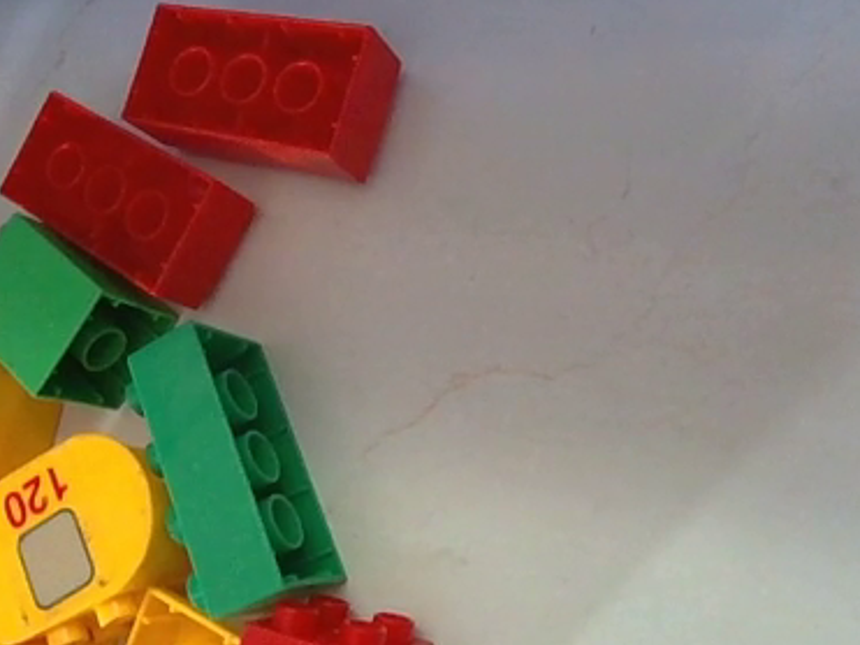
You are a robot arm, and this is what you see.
Question: To put the bricks at the image centre by turning the camera, should the camera turn left or right?
Answer: Left

Question: Which way should I slide the crop box to centre the bricks, right or left?
Answer: Left

